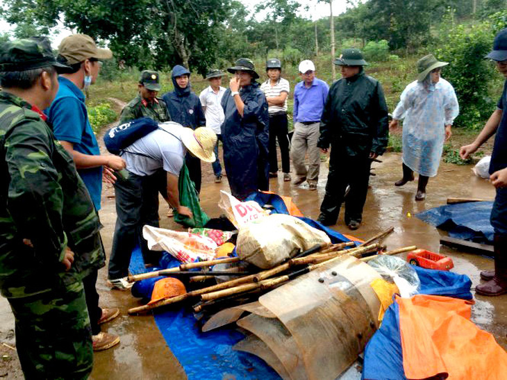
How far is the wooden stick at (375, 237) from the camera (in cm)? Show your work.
Endpoints: (361, 246), (394, 227)
Physical size ≈ 41.0 cm
Size in pixels = √((394 − 361)² + (246 − 227)²) = 38 px
Focal length ≈ 390 px
Depth = focal length × physical size ÷ size in pixels = 390 × 41.0 ÷ 38 = 420.8 cm
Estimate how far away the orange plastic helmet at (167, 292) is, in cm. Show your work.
Endpoints: (148, 302), (186, 291)
Physical size ≈ 31.0 cm
Size in pixels = √((186 − 148)² + (302 − 291)²) = 40 px
Depth = focal length × physical size ÷ size in pixels = 390 × 31.0 ÷ 40 = 302.2 cm
